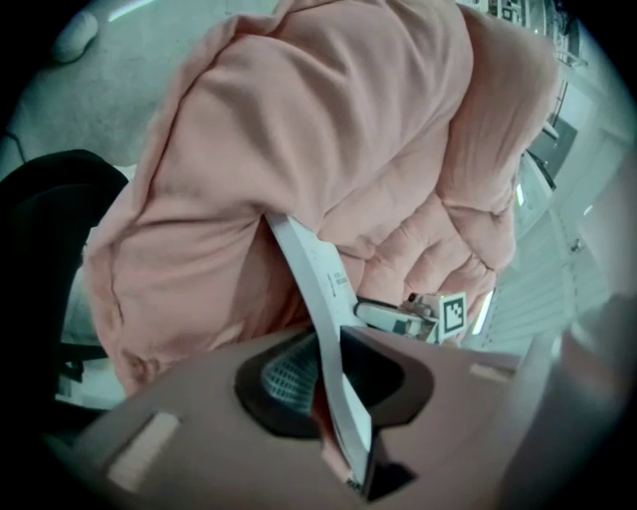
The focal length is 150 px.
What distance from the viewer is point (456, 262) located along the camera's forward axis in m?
0.380

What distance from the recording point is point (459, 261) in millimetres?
380

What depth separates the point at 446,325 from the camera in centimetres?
17.2

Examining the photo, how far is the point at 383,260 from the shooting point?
355mm

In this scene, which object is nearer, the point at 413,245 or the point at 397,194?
the point at 397,194

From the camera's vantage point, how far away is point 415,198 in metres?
0.250

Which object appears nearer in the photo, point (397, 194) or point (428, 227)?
point (397, 194)

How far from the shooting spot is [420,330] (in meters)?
0.179

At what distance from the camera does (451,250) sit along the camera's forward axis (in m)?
0.369

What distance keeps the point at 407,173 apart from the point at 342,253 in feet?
0.564

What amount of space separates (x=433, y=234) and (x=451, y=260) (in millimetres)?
123

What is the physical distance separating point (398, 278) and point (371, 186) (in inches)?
10.64

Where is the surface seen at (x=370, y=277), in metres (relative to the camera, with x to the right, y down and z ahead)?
(0.119, 0.054, 0.352)

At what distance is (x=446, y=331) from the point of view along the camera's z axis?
0.562ft

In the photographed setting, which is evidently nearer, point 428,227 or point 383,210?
point 383,210

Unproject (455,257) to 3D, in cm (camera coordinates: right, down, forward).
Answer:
(41.4, 0.7, 37.5)

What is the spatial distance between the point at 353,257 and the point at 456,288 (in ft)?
1.294

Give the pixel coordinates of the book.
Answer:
[319,289]
